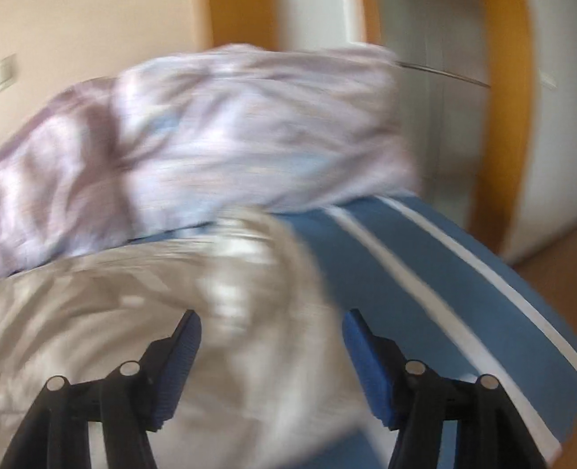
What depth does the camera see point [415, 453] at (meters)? It's 0.042 m away.
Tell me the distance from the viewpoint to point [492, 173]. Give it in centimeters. I'd say 113.1 cm.
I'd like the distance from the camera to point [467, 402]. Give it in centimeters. About 5.9 cm from the camera.
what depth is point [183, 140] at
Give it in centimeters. Its depth is about 43.6 cm.
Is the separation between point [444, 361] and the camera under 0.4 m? Yes.
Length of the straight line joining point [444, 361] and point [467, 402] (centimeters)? Just about 19.9 cm.
